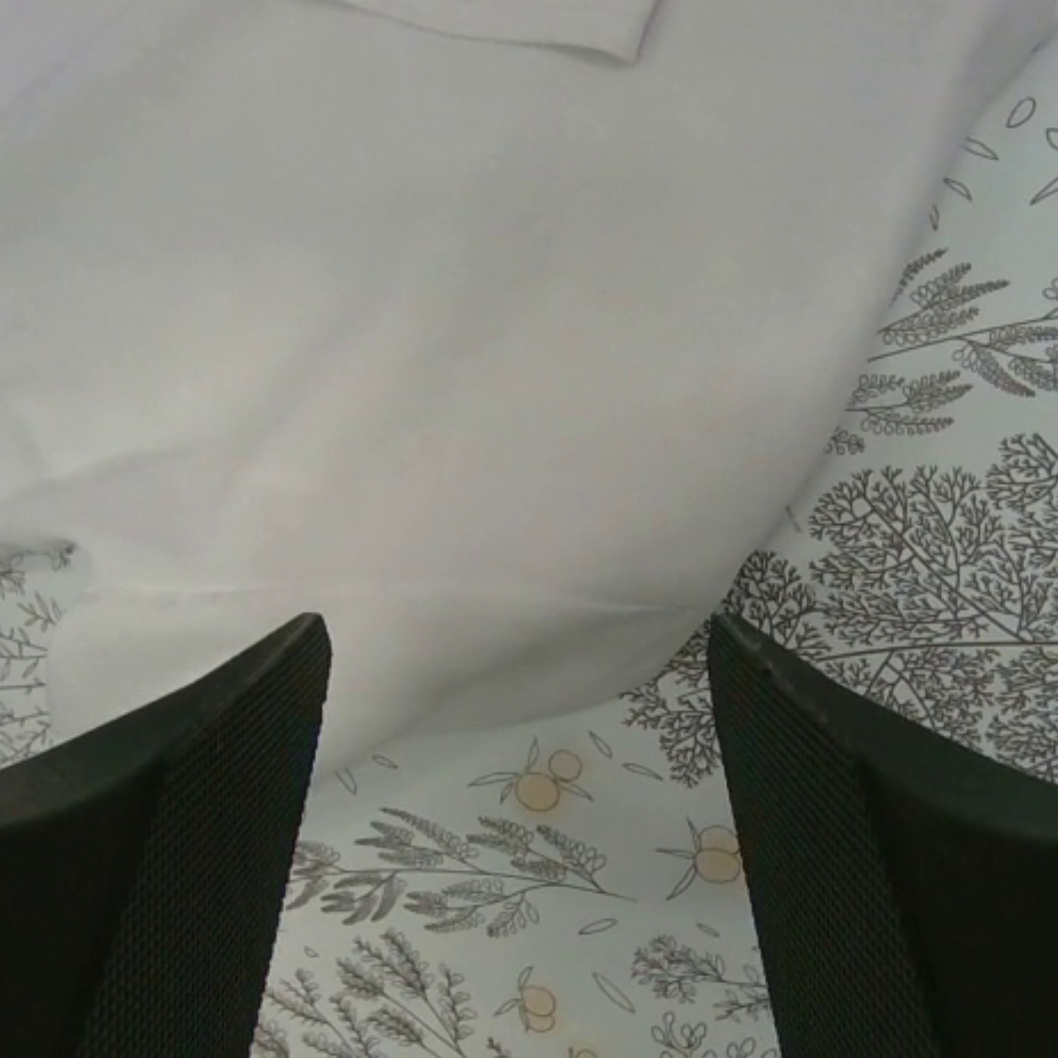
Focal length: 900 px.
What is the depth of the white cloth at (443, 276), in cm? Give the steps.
True size ≈ 16.0 cm
Opposite edges: (443, 37), (443, 711)
Size in pixels = 711 - 37 = 674 px
Distance = focal length · true size / size in pixels = 900 · 16.0 / 674 = 21.4 cm
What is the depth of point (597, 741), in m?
0.22
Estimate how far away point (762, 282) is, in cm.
19.4
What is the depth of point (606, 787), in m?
0.22
